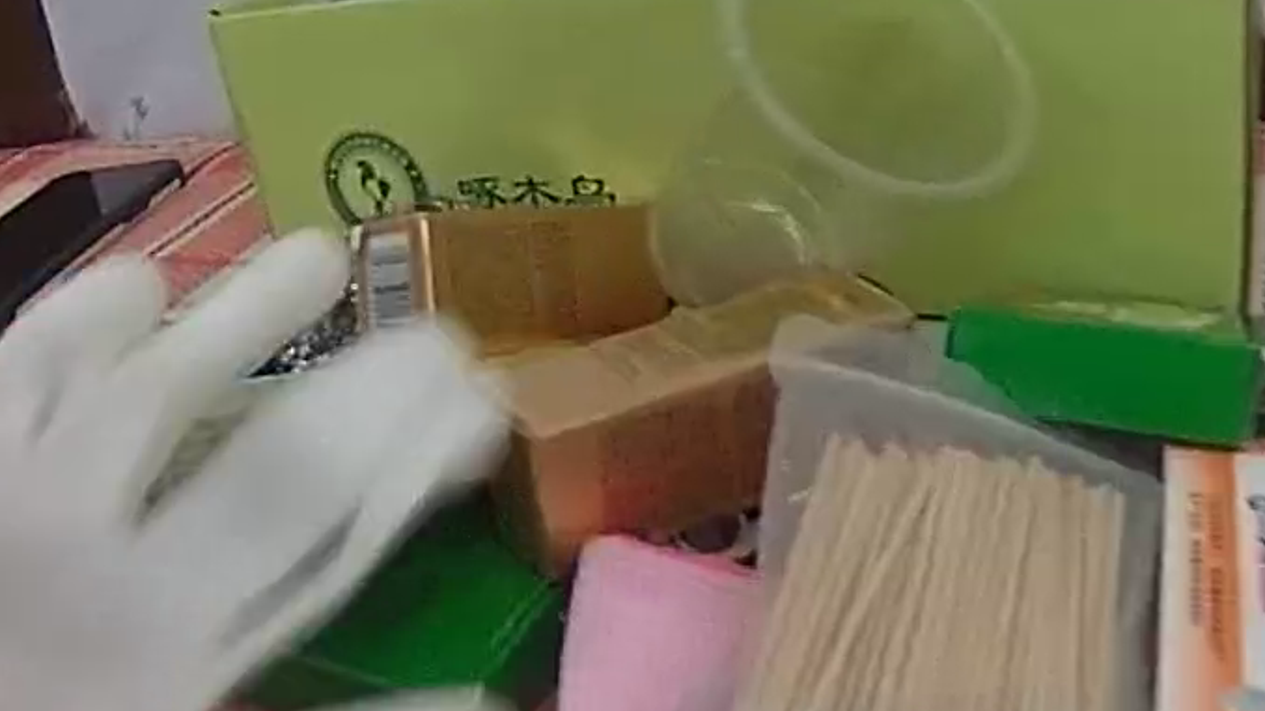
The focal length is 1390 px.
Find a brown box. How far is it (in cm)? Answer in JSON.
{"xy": [646, 428], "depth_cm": 23.6}
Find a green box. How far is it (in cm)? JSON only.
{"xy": [523, 41], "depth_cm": 32.1}
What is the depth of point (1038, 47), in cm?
28.6
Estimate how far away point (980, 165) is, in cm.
30.8
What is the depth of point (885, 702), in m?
0.20
